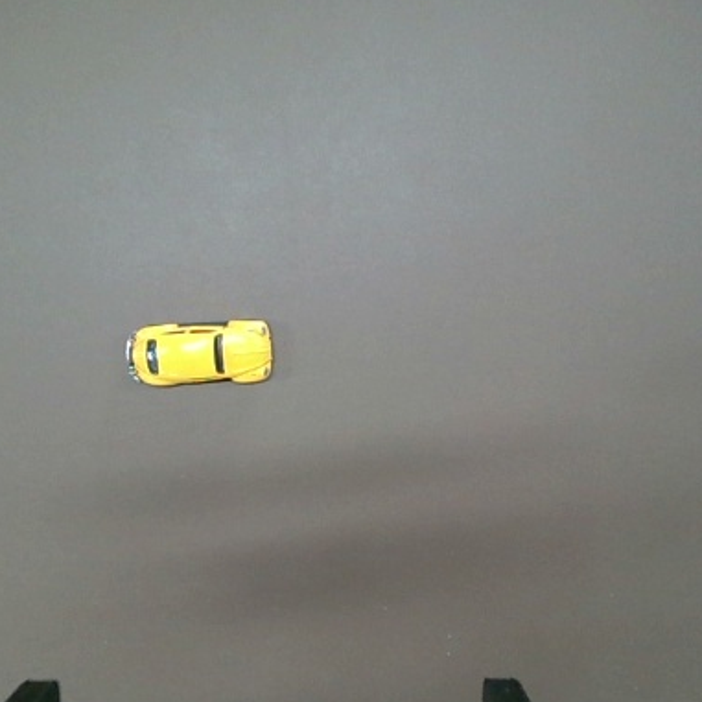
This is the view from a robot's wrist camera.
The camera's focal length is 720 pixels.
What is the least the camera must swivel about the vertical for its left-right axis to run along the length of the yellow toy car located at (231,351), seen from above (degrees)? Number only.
1
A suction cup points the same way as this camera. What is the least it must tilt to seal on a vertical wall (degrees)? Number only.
84
